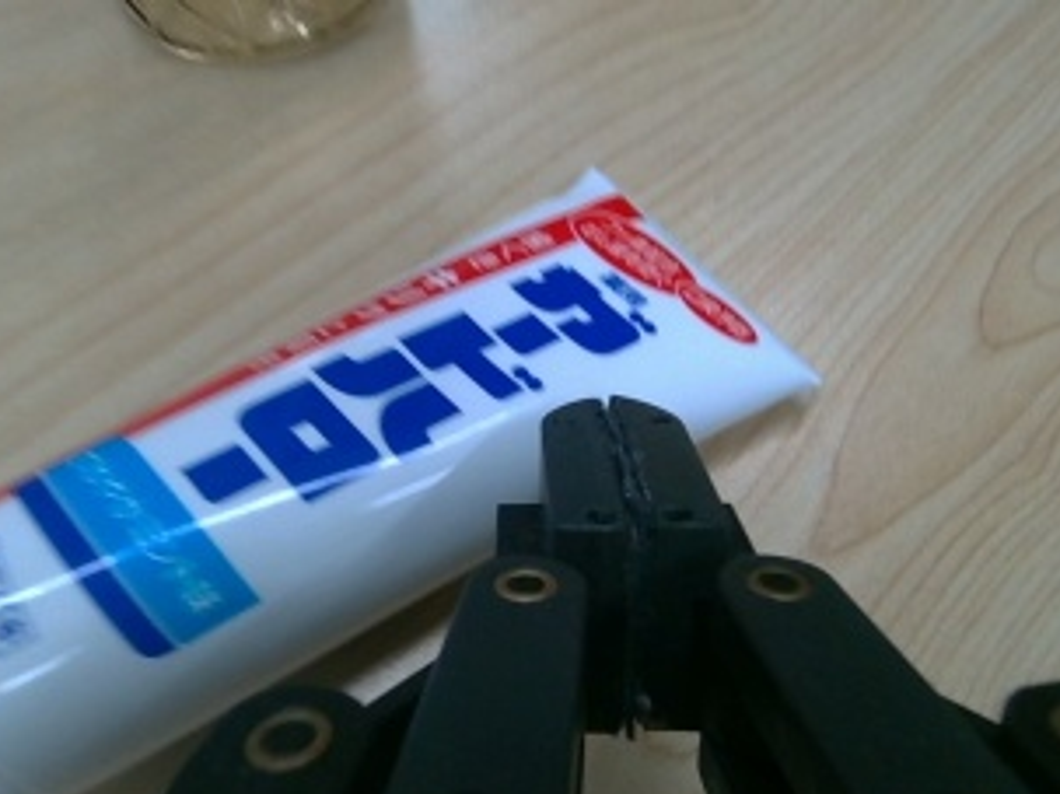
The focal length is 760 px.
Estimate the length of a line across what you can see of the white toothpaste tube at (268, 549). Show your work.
Physical size: about 4.0 cm
Opposite edges: (185, 399), (324, 650)
Size in pixels = sqrt((324 - 185)^2 + (650 - 399)^2) = 287 px
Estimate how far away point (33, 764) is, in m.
0.092
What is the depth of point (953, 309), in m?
0.148
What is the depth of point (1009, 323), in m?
0.146
